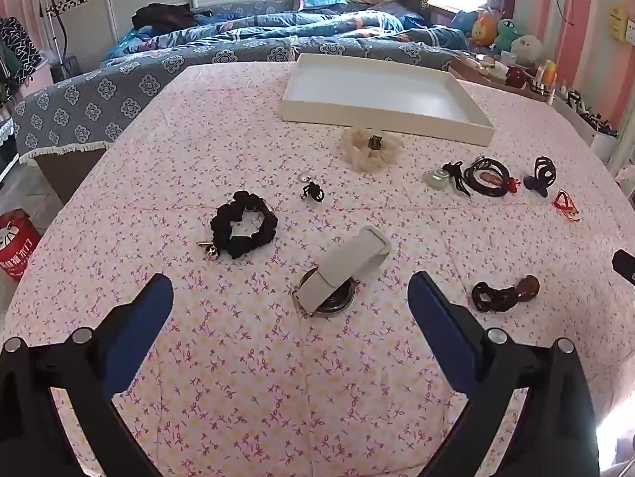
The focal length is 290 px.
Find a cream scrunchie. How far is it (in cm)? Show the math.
Location: (370, 148)
Endpoints: (341, 150), (398, 150)
Apparent size = 398 − 341 = 57 px
Real size ≈ 7.1 cm
Distance from the camera = focal length × real size ÷ apparent size = 290 × 7.1 ÷ 57 = 36.1 cm
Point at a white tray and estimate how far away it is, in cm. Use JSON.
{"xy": [386, 118], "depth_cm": 37.4}
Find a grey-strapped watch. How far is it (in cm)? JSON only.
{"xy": [342, 272], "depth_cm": 19.5}
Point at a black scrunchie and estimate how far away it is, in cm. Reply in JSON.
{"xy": [242, 227], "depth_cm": 26.9}
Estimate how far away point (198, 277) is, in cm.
22.9
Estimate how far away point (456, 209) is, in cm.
28.0
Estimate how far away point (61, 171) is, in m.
1.045
